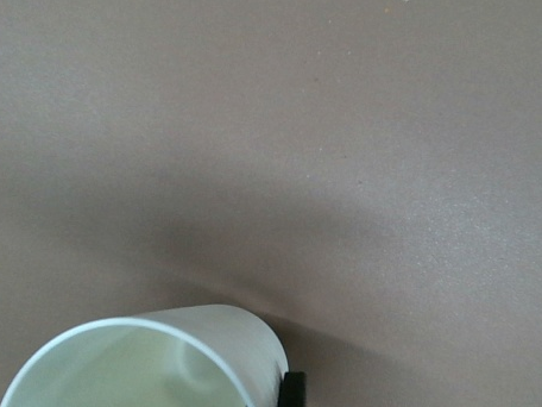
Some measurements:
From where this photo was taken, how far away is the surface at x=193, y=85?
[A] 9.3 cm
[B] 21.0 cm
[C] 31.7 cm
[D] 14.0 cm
[B] 21.0 cm
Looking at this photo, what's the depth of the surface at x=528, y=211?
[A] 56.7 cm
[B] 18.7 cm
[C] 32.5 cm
[B] 18.7 cm
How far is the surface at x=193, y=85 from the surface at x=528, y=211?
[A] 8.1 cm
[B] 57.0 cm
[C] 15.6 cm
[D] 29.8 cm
[C] 15.6 cm
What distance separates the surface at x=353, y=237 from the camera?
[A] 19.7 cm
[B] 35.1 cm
[A] 19.7 cm
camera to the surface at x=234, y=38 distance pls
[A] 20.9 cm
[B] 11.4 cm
[A] 20.9 cm
